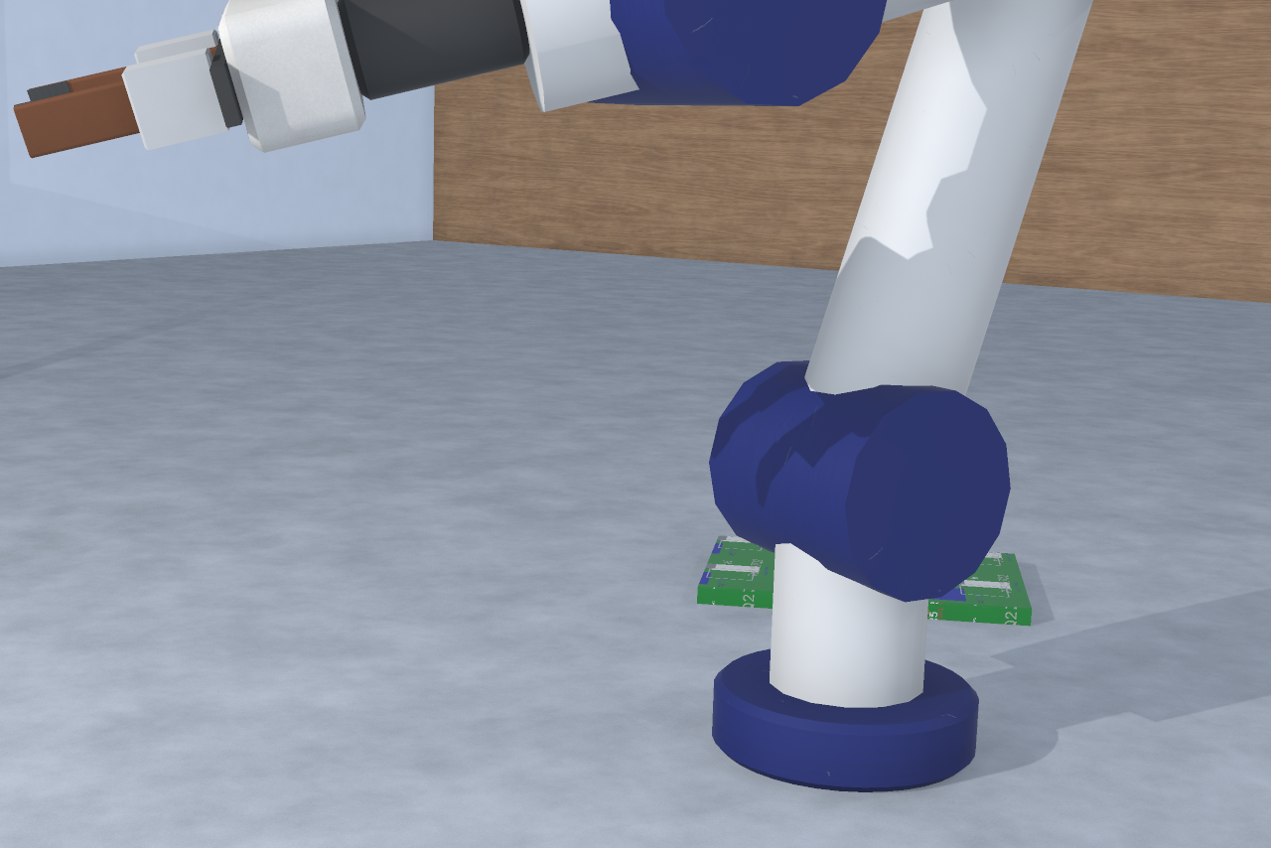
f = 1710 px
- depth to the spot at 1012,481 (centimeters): 162.8
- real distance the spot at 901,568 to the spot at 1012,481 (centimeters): 82.6
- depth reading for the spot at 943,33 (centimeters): 86.2
